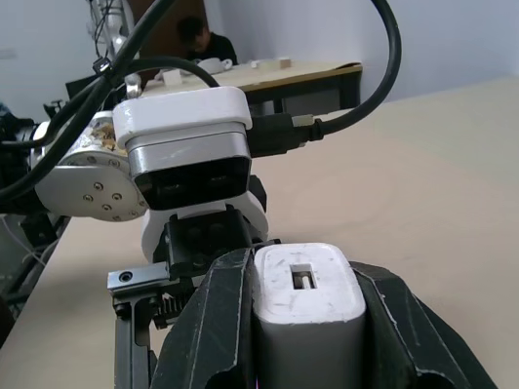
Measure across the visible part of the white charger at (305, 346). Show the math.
True span ~ 2.0 cm
Endpoints: (257, 346), (362, 346)
Span in pixels = 362 - 257 = 105 px
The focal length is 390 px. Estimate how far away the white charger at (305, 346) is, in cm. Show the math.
Depth = focal length * true span / span in pixels = 390 * 2.0 / 105 = 7.4 cm
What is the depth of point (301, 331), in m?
0.07
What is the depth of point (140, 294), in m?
0.15
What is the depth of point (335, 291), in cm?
7.7
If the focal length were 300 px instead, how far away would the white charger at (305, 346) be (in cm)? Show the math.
Depth = focal length * true span / span in pixels = 300 * 2.0 / 105 = 5.7 cm
